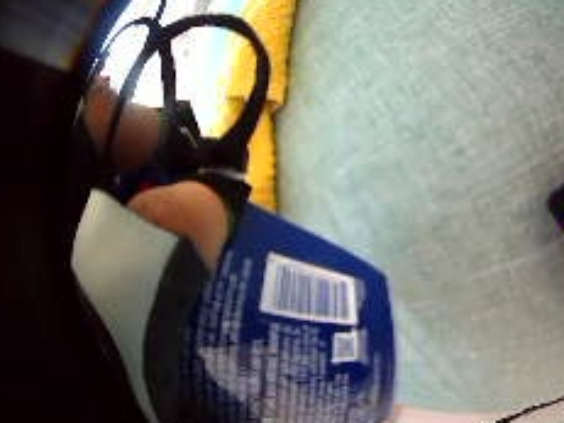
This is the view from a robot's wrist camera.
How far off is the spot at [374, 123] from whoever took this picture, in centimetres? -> 9.1 centimetres
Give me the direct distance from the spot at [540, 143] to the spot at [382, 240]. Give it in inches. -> 3.9 inches
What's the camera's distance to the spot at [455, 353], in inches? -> 3.0 inches
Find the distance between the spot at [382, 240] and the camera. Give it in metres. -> 0.105 metres
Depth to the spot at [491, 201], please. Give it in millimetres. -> 48 millimetres
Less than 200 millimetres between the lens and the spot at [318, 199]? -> yep
